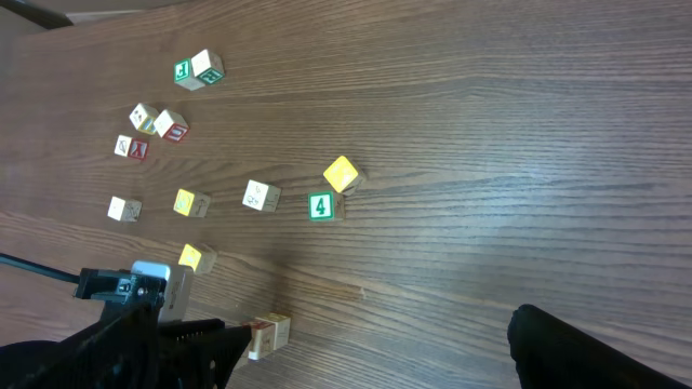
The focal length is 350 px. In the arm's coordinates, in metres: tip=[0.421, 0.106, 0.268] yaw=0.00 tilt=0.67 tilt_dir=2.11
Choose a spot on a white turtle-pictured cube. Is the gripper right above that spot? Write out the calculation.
White turtle-pictured cube: at (261, 199)
Going straight down, the gripper lands at: (448, 263)
Error right in the image ≈ -0.206 m
Error up in the image ≈ 0.068 m
Image right, in the arm's axes = (cos(yaw), sin(yaw)) = (cos(0.00), sin(0.00)) = (1.000, 0.000)
Image up, in the arm's axes = (-sin(yaw), cos(yaw)) = (0.000, 1.000)
Move = error right × image right + error up × image up = -0.206 × (1.000, 0.000) + 0.068 × (0.000, 1.000) = (-0.206, 0.068) m
New position = tip + move = (0.421, 0.106) + (-0.206, 0.068) = (0.215, 0.174) m
Distance to move = √((-0.206)² + 0.068²) = 0.217 m
Lined up (within 0.02 m)? 0.217 ≥ 0.02, so no
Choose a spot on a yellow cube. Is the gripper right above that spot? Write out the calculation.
Yellow cube: at (198, 257)
Going straight down, the gripper lands at: (448, 263)
Error right in the image ≈ -0.298 m
Error up in the image ≈ -0.002 m
Image right, in the arm's axes = (cos(yaw), sin(yaw)) = (cos(0.00), sin(0.00)) = (1.000, 0.000)
Image up, in the arm's axes = (-sin(yaw), cos(yaw)) = (0.000, 1.000)
Move = error right × image right + error up × image up = -0.298 × (1.000, 0.000) + (-0.002) × (0.000, 1.000) = (-0.298, -0.002) m
New position = tip + move = (0.421, 0.106) + (-0.298, -0.002) = (0.123, 0.104) m
Distance to move = √((-0.298)² + (-0.002)²) = 0.298 m
Lined up (within 0.02 m)? 0.298 ≥ 0.02, so no
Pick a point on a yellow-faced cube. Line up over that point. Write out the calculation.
Yellow-faced cube: at (344, 176)
Going straight down, the gripper lands at: (448, 263)
Error right in the image ≈ -0.100 m
Error up in the image ≈ 0.088 m
Image right, in the arm's axes = (cos(yaw), sin(yaw)) = (cos(0.00), sin(0.00)) = (1.000, 0.000)
Image up, in the arm's axes = (-sin(yaw), cos(yaw)) = (0.000, 1.000)
Move = error right × image right + error up × image up = -0.100 × (1.000, 0.000) + 0.088 × (0.000, 1.000) = (-0.100, 0.088) m
New position = tip + move = (0.421, 0.106) + (-0.100, 0.088) = (0.321, 0.194) m
Distance to move = √((-0.100)² + 0.088²) = 0.133 m
Already lined up (within 0.02 m)? 0.133 ≥ 0.02, so no
